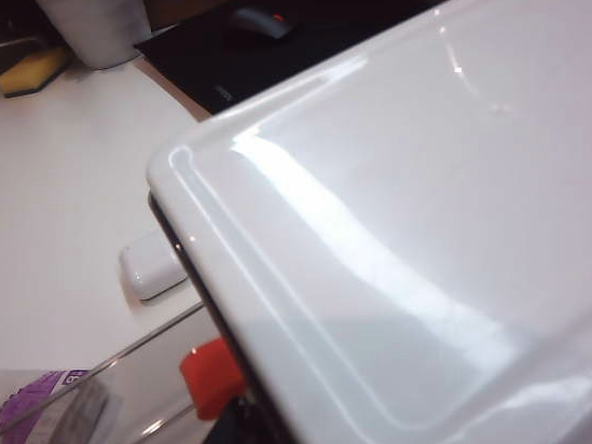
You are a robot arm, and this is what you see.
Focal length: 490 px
Tell me how far into the scene the surface at <193, 331> sits, measured from the camera.
[1] 51.7 cm
[2] 30.8 cm
[3] 86.9 cm
Answer: 2
The surface at <31, 183> vs the surface at <91, 402>: is the first one nearer the camera?
[1] No
[2] Yes
Answer: 1
Is the surface at <125, 329> farther from the camera than the surface at <188, 32>, or is it the other way around?
[1] the surface at <125, 329>
[2] the surface at <188, 32>
Answer: 2
the depth at the surface at <116, 327>?
[1] 23.0 cm
[2] 32.8 cm
Answer: 2
Tell me the distance between the camera and the surface at <121, 369>.
[1] 30.0 cm
[2] 51.7 cm
Answer: 1
Find the real distance, not the image one, between the surface at <121, 369> and the surface at <188, 32>.
[1] 244.3 cm
[2] 54.9 cm
[3] 115.8 cm
Answer: 2
